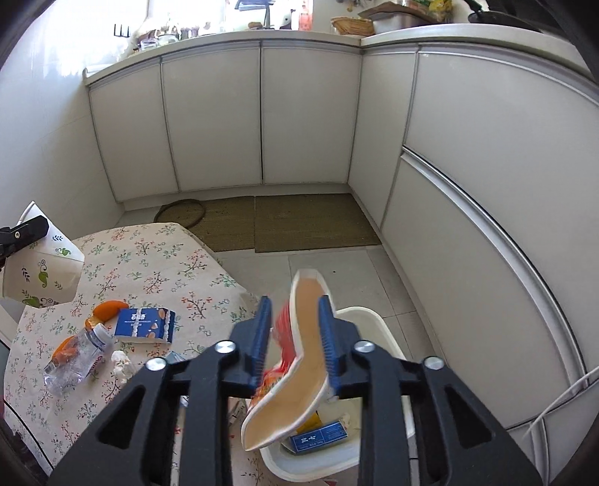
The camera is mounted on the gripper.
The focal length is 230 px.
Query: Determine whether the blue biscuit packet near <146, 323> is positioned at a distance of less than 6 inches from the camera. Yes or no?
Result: No
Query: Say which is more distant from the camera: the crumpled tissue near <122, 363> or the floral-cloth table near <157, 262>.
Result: The floral-cloth table
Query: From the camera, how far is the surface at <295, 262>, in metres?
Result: 0.785 metres
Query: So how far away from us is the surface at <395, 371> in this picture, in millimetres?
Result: 65 millimetres
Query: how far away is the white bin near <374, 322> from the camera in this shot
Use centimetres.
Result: 33.1 centimetres
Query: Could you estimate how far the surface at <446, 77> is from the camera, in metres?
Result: 0.323 metres
